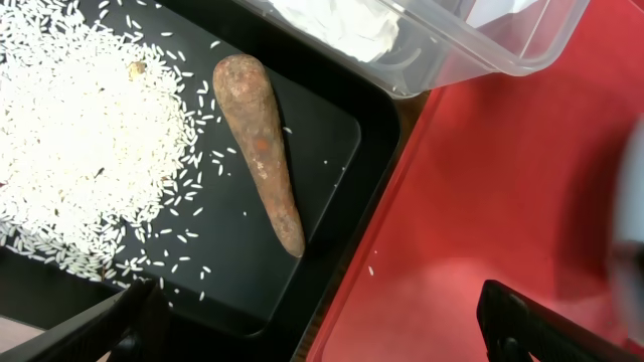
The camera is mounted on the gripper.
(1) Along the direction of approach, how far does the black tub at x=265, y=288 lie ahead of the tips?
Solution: Around 0.091 meters
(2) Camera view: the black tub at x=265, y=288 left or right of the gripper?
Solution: Left
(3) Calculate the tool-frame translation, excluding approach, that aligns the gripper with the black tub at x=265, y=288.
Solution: 0.037 meters to the left / 0.085 meters down
